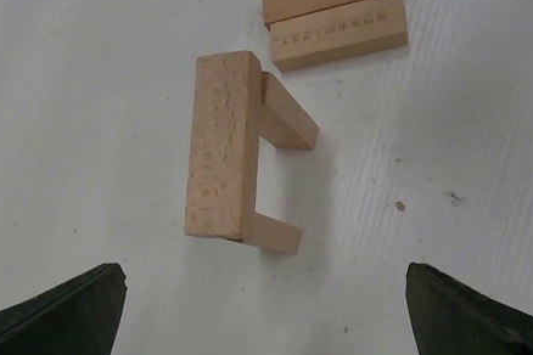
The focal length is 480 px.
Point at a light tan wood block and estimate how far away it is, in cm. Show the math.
Pixel: (366, 27)
Edge pixels: (271, 50), (406, 17)
Size in the image = sqrt((406 - 271)^2 + (50 - 17)^2) = 139 px
Real size ≈ 7.5 cm
Distance from the camera = focal length * real size / size in the image = 480 * 7.5 / 139 = 25.9 cm
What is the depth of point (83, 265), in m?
0.314
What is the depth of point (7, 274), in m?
0.335
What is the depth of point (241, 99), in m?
0.187
